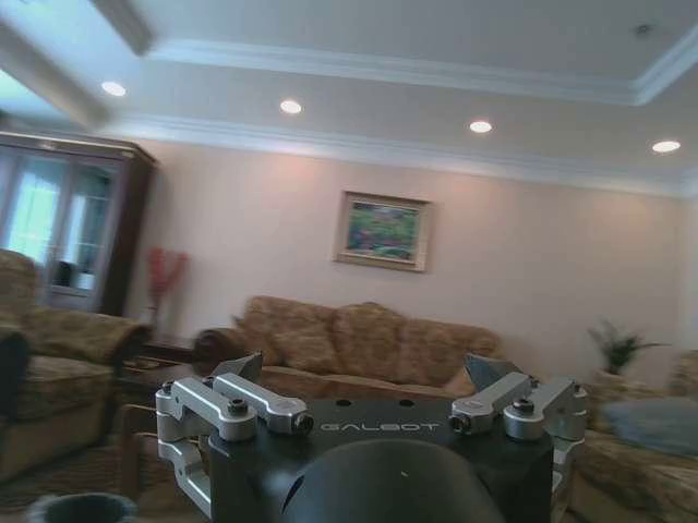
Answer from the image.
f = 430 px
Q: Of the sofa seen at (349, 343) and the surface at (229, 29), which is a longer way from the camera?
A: the sofa seen at (349, 343)
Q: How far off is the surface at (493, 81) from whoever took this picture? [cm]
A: approximately 288.3cm
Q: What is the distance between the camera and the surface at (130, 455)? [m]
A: approximately 1.602m
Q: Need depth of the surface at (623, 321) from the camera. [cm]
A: approximately 358.5cm
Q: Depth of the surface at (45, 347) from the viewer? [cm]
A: approximately 221.7cm
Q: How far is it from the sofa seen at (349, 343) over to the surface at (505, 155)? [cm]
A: approximately 217.0cm
